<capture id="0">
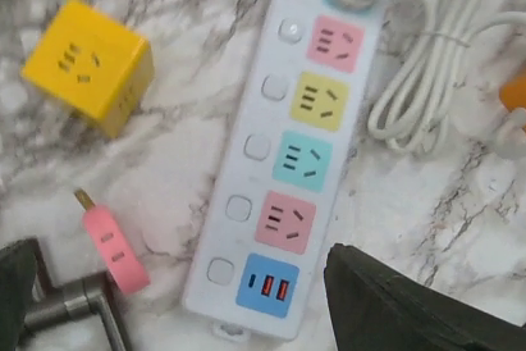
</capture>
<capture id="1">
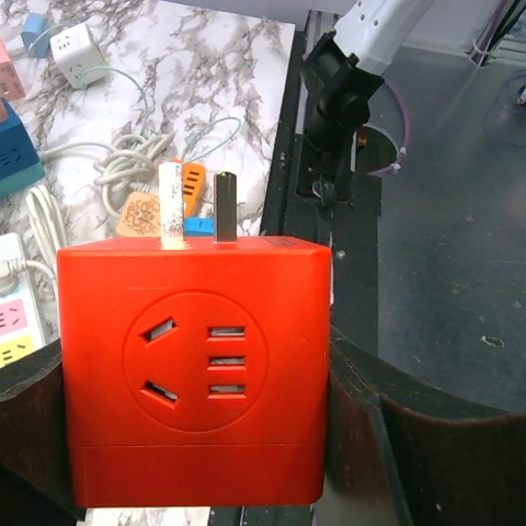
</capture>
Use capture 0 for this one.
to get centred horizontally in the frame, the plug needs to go right.
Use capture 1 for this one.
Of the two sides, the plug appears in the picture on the left.
